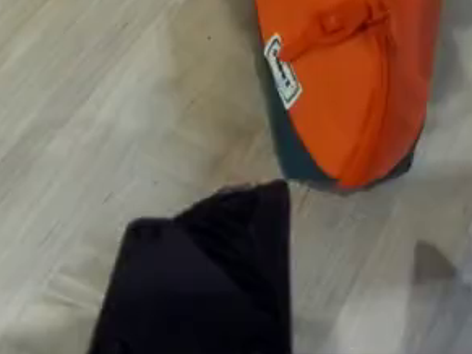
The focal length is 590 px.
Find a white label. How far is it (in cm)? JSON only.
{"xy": [287, 86], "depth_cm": 31.5}
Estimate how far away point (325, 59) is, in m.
0.292
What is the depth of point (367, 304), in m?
0.323
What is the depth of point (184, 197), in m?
0.326
